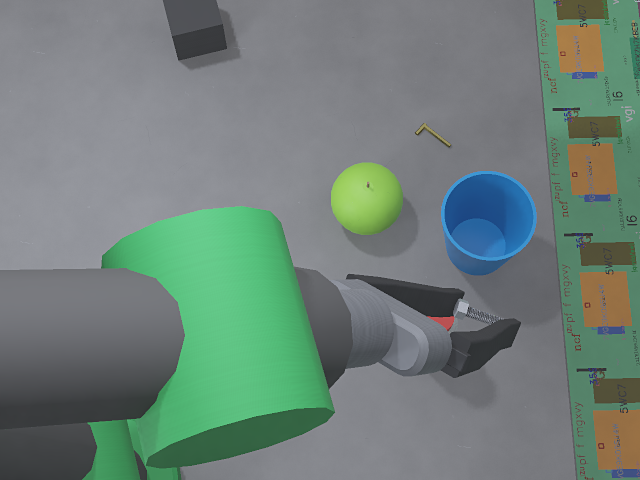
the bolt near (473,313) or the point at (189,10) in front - The bolt near (473,313)
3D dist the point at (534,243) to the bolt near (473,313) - 13 inches
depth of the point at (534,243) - 45 inches
